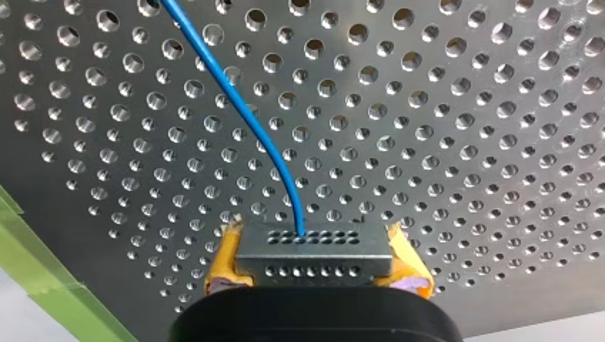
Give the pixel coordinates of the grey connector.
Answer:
[314,252]

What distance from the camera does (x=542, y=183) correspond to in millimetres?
243

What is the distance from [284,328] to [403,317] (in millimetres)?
22

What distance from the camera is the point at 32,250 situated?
0.888 ft

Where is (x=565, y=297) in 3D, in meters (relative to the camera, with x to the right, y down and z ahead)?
(0.187, 0.082, 0.308)

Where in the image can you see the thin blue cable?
[248, 118]

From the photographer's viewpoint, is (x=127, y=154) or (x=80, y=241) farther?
(x=80, y=241)

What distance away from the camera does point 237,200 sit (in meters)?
0.251

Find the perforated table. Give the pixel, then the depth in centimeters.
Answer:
(464,143), 22.6 centimeters

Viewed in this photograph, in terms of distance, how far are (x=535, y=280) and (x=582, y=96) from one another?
0.141m

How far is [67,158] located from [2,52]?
5.9 centimetres

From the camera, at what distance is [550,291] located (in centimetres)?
30.3

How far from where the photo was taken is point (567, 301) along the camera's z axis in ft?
1.022

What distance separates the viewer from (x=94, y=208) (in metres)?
0.252

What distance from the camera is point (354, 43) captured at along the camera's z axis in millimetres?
193

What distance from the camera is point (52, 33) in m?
0.188

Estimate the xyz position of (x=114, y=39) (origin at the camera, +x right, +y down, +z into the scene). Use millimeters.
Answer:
(-83, -63, 190)

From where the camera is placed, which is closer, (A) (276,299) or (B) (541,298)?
(A) (276,299)

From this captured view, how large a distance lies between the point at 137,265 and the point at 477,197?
21.6 cm

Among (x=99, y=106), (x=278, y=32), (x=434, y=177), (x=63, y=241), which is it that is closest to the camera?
(x=278, y=32)
